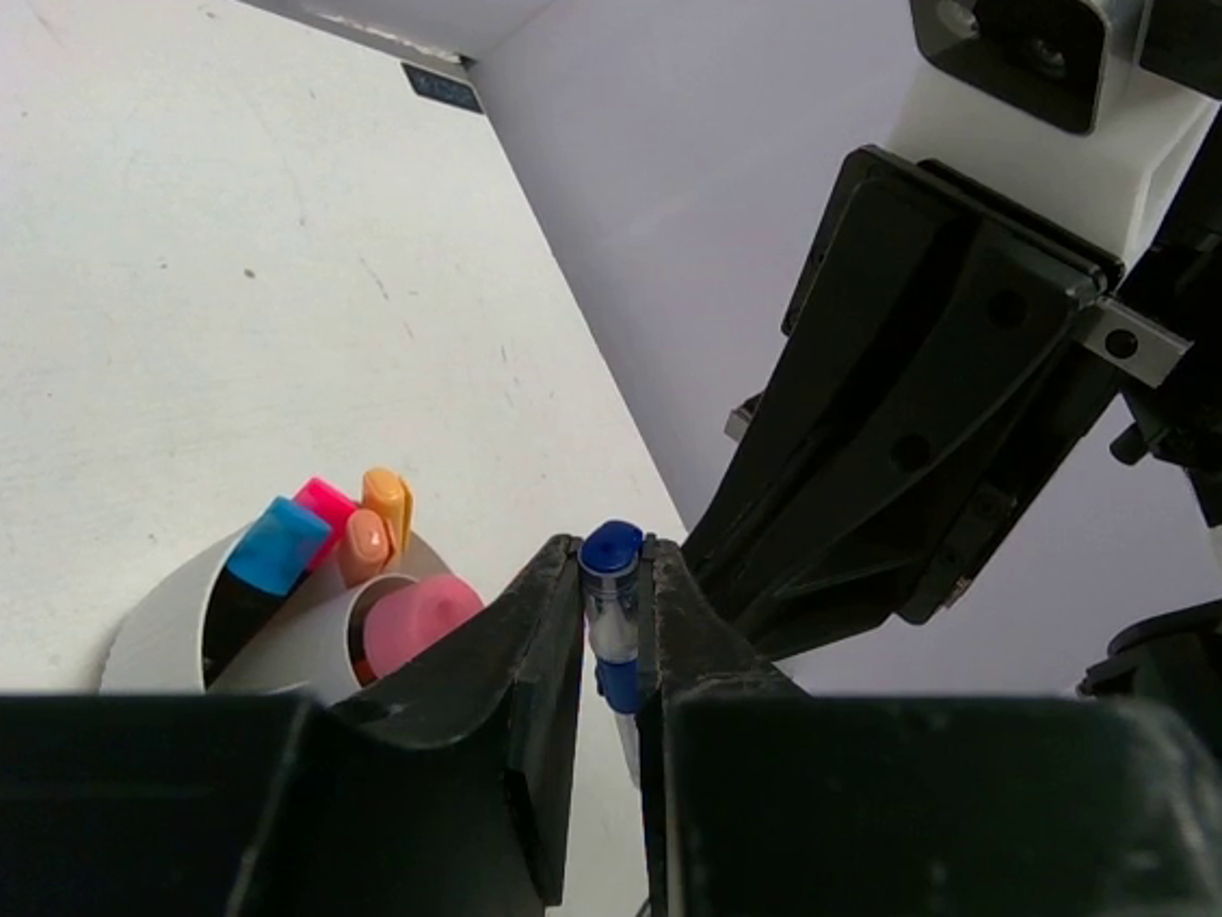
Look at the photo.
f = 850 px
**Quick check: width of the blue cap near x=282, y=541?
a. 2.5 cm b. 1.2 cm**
a

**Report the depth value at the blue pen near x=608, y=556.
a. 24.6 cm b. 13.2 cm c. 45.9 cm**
b

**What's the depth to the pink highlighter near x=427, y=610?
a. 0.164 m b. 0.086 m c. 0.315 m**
c

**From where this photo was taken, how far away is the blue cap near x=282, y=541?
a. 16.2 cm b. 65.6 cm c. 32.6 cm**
c

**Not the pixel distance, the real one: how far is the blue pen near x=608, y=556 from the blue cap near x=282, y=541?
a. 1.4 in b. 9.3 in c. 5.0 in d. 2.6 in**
b

